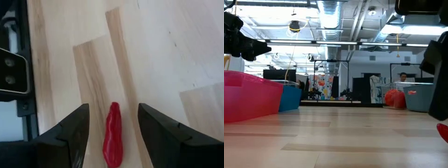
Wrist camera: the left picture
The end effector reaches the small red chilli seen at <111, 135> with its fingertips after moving 0.001 metres to the left, 0.028 metres down and 0.007 metres forward.
